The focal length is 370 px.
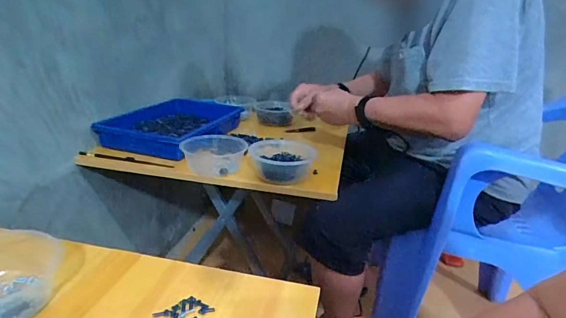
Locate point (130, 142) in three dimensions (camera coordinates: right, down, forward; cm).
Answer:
(-32.3, -3.5, 79.3)

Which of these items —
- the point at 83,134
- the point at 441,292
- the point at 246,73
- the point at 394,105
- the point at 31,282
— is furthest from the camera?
the point at 246,73

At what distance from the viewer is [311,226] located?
1.020 meters

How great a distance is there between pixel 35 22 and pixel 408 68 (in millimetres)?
681

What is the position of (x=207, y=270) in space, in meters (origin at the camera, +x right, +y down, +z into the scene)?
(-0.097, 0.143, 0.478)

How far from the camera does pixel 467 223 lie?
711mm

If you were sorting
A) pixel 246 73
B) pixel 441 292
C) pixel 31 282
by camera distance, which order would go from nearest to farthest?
pixel 31 282
pixel 441 292
pixel 246 73

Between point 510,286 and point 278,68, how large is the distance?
996mm

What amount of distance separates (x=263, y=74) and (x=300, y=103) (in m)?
0.482

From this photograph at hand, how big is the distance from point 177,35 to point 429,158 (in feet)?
2.128

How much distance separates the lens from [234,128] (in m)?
0.964

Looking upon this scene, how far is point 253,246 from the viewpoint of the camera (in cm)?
103.5

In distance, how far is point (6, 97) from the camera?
623 mm

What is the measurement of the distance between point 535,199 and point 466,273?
1.397ft

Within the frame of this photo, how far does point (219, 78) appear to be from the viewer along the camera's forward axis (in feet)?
4.057

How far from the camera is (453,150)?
704 mm

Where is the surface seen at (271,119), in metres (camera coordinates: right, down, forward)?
(-0.031, -0.105, 0.994)

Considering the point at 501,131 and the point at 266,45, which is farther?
the point at 266,45

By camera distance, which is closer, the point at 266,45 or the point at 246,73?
the point at 266,45

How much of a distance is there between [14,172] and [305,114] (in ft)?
1.896

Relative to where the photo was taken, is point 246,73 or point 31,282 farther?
point 246,73

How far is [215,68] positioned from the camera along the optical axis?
1143 mm

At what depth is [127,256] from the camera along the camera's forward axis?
487mm
